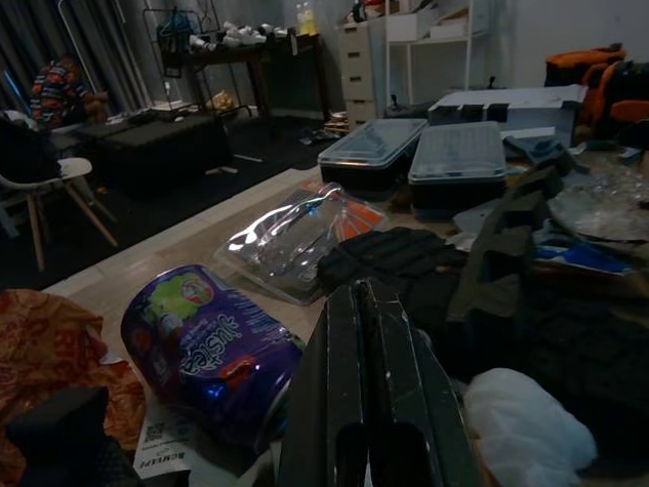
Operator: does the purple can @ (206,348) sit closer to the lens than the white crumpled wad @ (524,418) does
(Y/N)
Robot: N
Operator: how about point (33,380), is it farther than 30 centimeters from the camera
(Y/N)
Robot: N
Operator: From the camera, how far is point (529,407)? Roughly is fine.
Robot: 16 centimeters
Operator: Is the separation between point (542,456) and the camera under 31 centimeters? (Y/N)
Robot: Y
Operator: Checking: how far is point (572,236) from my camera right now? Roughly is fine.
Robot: 32 centimeters
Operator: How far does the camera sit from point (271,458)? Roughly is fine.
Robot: 18 centimeters
